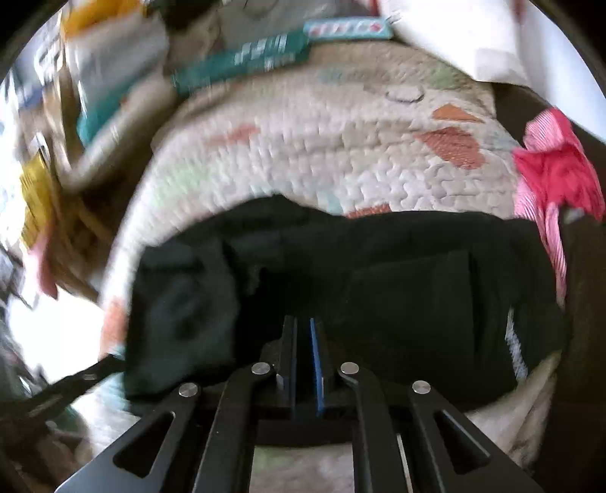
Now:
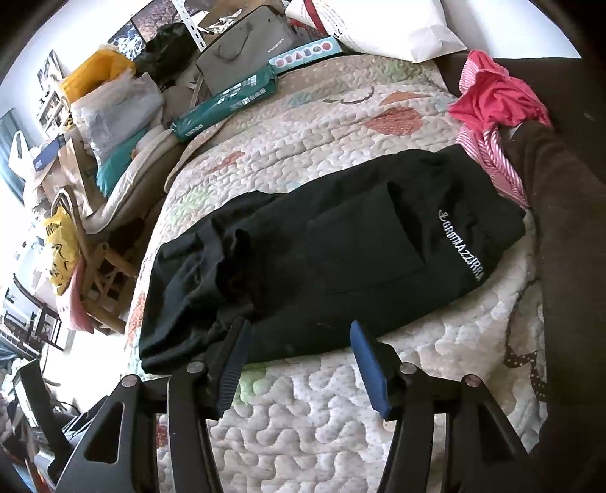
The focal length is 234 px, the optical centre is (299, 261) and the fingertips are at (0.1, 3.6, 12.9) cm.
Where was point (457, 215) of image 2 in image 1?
[519, 315]
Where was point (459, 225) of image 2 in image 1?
[518, 326]
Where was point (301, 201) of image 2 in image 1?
[350, 241]
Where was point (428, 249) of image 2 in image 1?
[487, 349]
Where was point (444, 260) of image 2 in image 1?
[494, 365]
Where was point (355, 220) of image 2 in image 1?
[418, 289]
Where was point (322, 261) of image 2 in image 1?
[368, 333]
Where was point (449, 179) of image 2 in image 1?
[528, 274]
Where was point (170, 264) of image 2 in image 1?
[156, 278]
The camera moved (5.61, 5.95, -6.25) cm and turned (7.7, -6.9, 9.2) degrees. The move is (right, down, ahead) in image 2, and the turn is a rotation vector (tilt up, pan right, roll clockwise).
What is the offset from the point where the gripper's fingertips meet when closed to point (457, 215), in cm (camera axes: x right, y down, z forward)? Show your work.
In image 1: (519, 315)
Lens distortion: too large to triangulate
Depth by eye ≈ 14.4 cm
Right of the camera ≈ 11.9 cm
Down from the camera ≈ -3.5 cm
From the fingertips = (right, down, depth) - fingertips = (11.9, -3.5, 14.4) - (0.1, 3.6, 12.9) = (11.8, -7.1, 1.5) cm
Is that point where the fingertips would close? no
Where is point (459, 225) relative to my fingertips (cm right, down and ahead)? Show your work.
In image 1: (518, 326)
Lens distortion: too large to triangulate
Depth by eye ≈ 14.1 cm
Right of the camera ≈ 11.8 cm
Down from the camera ≈ -2.7 cm
From the fingertips = (right, down, depth) - fingertips = (11.8, -2.7, 14.1) - (0.1, 3.6, 12.9) = (11.7, -6.3, 1.2) cm
Is that point where the fingertips would close? no
